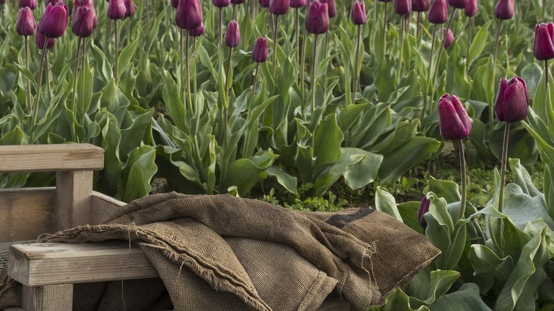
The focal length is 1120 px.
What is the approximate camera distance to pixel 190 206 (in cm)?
340

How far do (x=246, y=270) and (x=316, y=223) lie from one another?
332 millimetres

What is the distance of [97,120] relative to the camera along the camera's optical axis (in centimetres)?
509

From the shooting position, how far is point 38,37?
5.12 m

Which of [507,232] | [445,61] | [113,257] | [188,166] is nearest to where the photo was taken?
[113,257]

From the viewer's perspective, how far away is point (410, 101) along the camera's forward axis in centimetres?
597

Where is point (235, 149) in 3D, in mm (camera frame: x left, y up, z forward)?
(185, 29, 5046)

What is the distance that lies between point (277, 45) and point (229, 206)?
245 cm

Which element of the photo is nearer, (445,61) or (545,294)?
(545,294)

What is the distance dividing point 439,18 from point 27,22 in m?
2.03

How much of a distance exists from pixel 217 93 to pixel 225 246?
2.44 metres

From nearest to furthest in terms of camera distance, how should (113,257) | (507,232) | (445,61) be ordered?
1. (113,257)
2. (507,232)
3. (445,61)

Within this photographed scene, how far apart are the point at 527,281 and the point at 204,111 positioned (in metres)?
2.23

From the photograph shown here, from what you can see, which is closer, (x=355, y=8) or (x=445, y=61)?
(x=355, y=8)

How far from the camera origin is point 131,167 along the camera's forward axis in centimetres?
467

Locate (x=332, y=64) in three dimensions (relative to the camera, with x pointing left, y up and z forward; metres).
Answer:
(-0.38, 0.62, 7.59)

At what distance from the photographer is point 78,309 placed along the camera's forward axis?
3.36 meters

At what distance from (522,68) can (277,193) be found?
186 cm

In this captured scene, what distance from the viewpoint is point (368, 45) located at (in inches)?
287

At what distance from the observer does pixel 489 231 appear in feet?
12.5

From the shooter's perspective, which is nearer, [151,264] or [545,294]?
[151,264]

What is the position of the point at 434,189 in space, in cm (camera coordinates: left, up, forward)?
(-70, -15, 496)

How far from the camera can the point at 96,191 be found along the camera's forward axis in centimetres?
451
